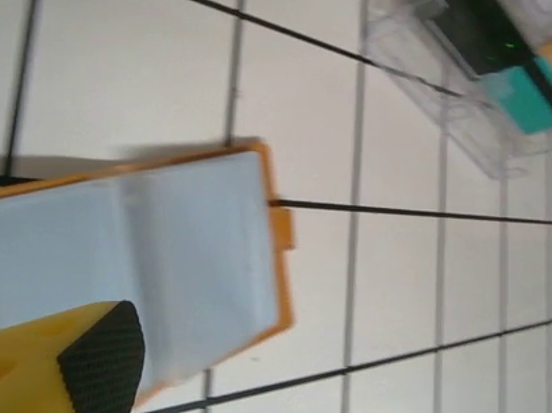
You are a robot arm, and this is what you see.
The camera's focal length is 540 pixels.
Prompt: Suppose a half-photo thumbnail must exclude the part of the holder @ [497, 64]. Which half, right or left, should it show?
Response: left

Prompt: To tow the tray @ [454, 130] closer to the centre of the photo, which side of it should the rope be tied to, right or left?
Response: left

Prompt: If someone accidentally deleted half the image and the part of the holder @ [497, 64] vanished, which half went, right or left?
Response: right

